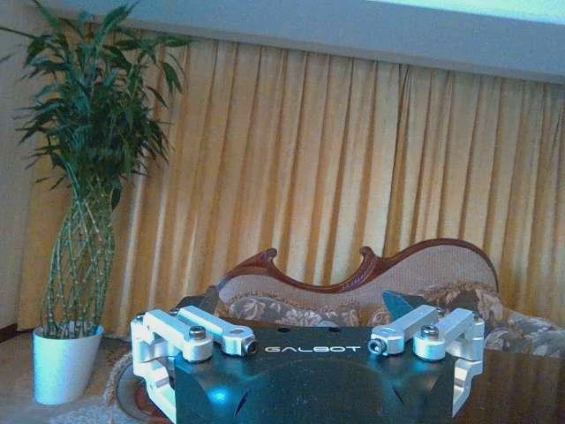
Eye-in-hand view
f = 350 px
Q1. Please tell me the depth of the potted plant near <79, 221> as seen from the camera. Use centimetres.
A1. 184.3 centimetres

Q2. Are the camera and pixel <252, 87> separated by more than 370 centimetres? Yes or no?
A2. no

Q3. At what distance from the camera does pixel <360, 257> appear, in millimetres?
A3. 2596 millimetres

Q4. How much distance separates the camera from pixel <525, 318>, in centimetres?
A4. 176.5 centimetres

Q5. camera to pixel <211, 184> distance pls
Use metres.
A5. 2.585 metres

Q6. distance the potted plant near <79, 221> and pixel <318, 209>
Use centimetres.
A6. 154.3 centimetres

